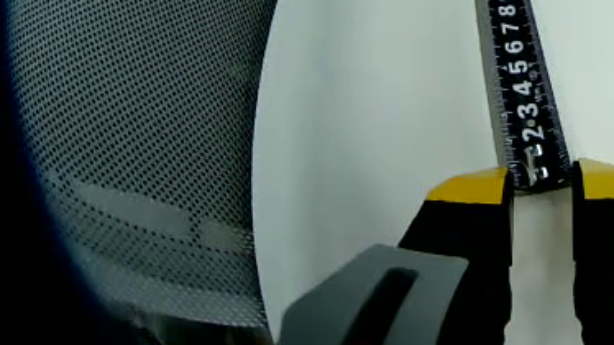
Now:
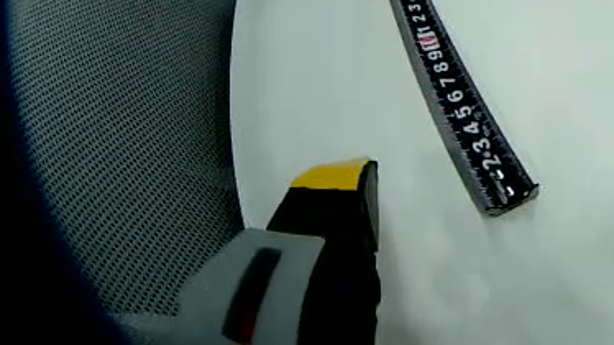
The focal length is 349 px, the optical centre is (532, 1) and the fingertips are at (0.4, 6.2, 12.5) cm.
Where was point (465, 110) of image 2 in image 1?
[520, 66]
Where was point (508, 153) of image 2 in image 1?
[554, 128]
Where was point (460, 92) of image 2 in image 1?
[520, 44]
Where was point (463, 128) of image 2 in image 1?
[513, 86]
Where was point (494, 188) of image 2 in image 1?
[526, 165]
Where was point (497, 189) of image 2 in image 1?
[528, 167]
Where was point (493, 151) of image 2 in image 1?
[539, 122]
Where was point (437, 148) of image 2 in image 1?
[478, 100]
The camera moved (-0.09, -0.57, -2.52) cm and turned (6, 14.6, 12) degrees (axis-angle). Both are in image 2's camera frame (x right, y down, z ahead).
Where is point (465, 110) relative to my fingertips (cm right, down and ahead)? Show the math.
Same point in image 1: (520, 66)
Lens distortion: too large to triangulate
Depth ≈ 16.2 cm
Right of the camera ≈ -3.3 cm
Down from the camera ≈ 5.3 cm
From the fingertips = (right, down, depth) - fingertips = (-3.3, 5.3, 16.2) - (0.4, 6.2, 12.5) = (-3.7, -0.9, 3.7) cm
Between the fingers? no
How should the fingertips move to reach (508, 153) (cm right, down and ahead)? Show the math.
Same point in image 1: (554, 128)
Lens distortion: too large to triangulate
Depth ≈ 14.7 cm
Right of the camera ≈ -1.1 cm
Down from the camera ≈ 6.9 cm
From the fingertips = (right, down, depth) - fingertips = (-1.1, 6.9, 14.7) - (0.4, 6.2, 12.5) = (-1.5, 0.7, 2.2) cm
Between the fingers? no
